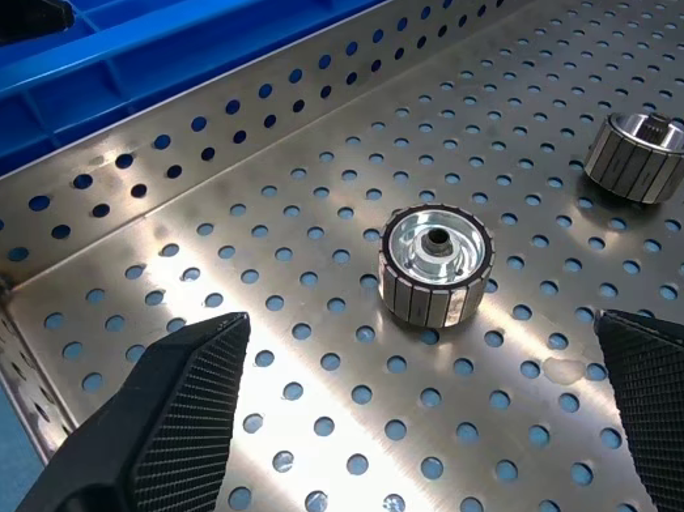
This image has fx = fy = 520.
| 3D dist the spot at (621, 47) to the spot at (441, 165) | 15.3 centimeters |
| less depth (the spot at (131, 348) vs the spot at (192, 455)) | the spot at (192, 455) |
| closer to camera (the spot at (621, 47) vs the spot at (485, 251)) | the spot at (485, 251) |
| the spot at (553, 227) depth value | 21.5 centimeters |
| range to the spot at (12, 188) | 17.4 centimeters |
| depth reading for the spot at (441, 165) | 23.6 centimeters |
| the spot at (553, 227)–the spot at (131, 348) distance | 17.2 centimeters |
